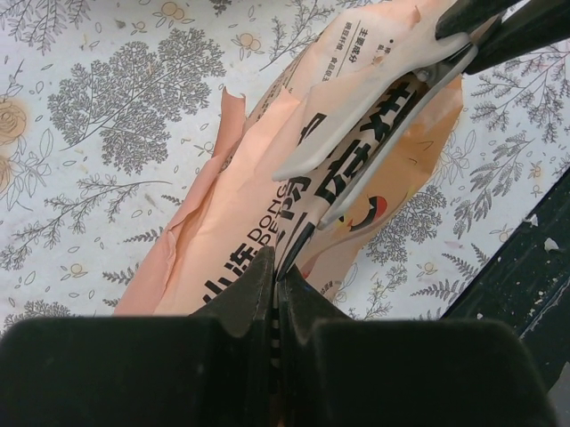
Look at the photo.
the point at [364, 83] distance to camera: 11.5 centimeters
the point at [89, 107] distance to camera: 25.1 centimeters
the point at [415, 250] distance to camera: 28.8 centimeters
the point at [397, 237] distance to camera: 28.5 centimeters
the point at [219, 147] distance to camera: 25.7 centimeters
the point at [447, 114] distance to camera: 18.6 centimeters
